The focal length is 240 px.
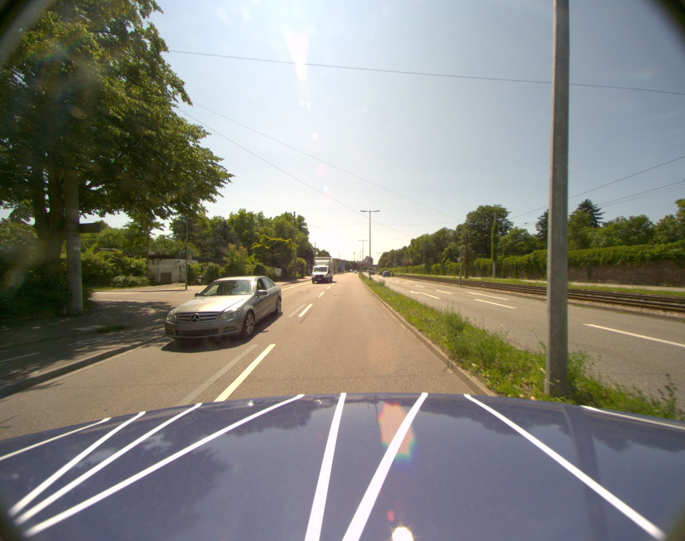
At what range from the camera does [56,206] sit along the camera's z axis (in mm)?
8927

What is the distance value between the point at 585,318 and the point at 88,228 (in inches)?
692

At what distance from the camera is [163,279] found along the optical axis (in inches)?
1039

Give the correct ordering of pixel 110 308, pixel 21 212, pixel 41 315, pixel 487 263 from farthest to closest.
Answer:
1. pixel 487 263
2. pixel 21 212
3. pixel 110 308
4. pixel 41 315

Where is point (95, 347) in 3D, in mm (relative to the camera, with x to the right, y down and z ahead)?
(-5739, 1712, 5546)

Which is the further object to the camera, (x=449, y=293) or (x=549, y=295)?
(x=449, y=293)

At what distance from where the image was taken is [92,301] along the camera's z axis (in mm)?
10615

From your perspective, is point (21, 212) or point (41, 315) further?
point (21, 212)

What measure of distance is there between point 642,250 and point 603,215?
79231 mm

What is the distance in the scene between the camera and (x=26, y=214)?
1206 centimetres

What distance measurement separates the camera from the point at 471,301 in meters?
12.9

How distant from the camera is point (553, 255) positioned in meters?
2.43

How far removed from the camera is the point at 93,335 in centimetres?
672

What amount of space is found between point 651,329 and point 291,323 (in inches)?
417

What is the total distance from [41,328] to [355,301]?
36.3ft

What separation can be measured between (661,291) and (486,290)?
1018 centimetres

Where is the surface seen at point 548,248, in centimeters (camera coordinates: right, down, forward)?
(211, -25, 248)

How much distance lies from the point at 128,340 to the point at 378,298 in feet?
33.6

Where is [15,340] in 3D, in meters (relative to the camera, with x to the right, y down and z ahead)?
(-8.03, 1.64, 5.88)

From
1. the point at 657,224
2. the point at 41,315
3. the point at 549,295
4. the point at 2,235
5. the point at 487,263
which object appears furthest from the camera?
the point at 657,224

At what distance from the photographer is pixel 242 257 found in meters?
27.2

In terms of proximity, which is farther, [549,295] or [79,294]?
[79,294]

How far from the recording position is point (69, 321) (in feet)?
26.1
